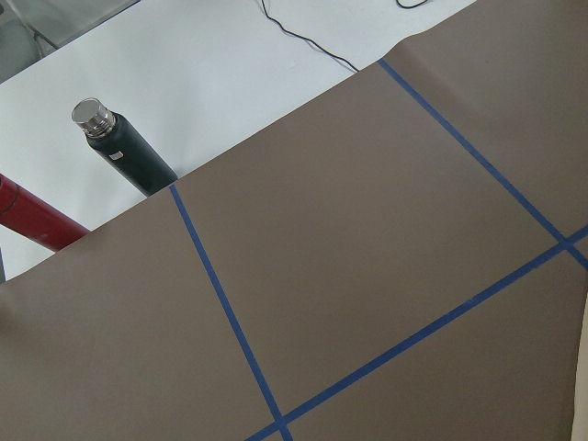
At what distance from the camera does the spot at 316,222 appear? [inches]
23.8 inches, roughly.
Can you tell me whether the spot at 449,44 or the spot at 250,388 is closer to the camera?
Should be the spot at 250,388.
Is the spot at 168,244 nearer the camera than the spot at 526,359, or is it the reverse?
The spot at 526,359, it seems.
How far is the spot at 448,421 from where the picture was taken? [inches]
About 18.3 inches from the camera.
Estimate the camera's range to the spot at 365,286. [inches]
21.6 inches from the camera.
What is the direct line distance between the spot at 526,359 and the spot at 250,388? [inches]
Estimated: 12.6 inches.
